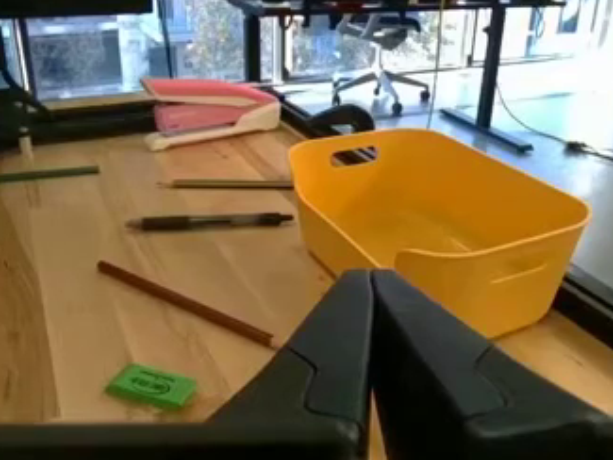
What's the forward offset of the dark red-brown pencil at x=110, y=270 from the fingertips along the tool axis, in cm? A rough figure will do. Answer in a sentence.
The axial distance from the jaws to the dark red-brown pencil at x=110, y=270 is 31 centimeters.

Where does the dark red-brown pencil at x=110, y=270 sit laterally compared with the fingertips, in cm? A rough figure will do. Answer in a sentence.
Lining my fingers up with the dark red-brown pencil at x=110, y=270 takes a sideways move of 17 centimeters to the left.

